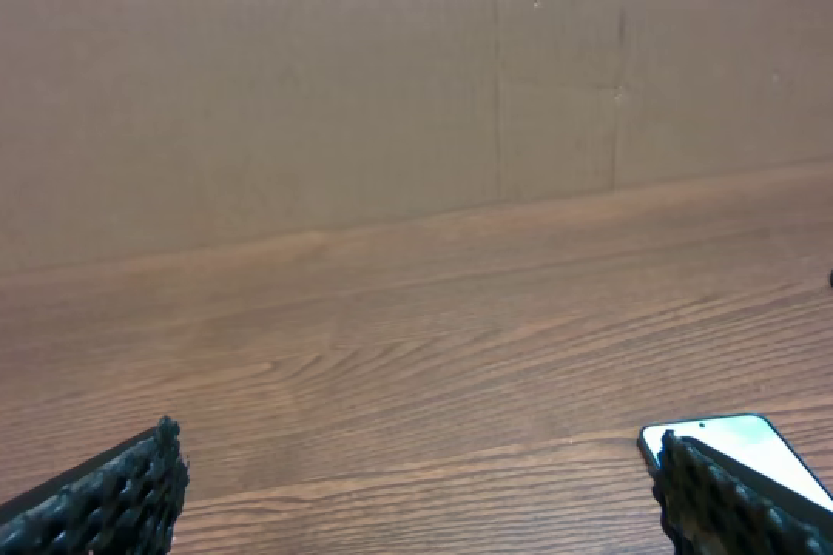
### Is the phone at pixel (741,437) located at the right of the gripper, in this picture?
Yes.

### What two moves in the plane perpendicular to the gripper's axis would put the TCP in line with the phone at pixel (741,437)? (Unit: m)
0.180 m to the right, 0.133 m down.

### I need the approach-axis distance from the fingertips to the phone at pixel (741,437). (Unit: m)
About 0.144 m.

